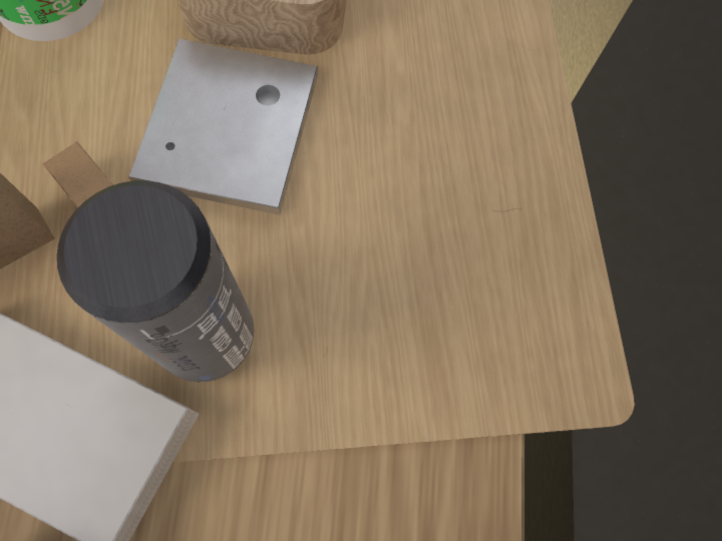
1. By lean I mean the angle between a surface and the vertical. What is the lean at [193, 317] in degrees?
0
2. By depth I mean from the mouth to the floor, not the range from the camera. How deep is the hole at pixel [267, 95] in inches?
0.3
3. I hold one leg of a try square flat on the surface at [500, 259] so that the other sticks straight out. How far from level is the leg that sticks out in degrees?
90
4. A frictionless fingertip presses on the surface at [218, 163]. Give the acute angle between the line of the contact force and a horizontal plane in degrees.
90
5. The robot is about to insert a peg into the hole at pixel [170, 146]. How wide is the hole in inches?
0.2
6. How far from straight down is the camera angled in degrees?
19
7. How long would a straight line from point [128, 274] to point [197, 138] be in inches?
6.9
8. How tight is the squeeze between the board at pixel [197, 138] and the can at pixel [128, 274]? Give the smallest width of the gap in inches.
2.0
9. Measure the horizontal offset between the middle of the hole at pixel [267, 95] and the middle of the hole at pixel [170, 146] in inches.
2.6
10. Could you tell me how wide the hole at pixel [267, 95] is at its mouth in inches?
0.6
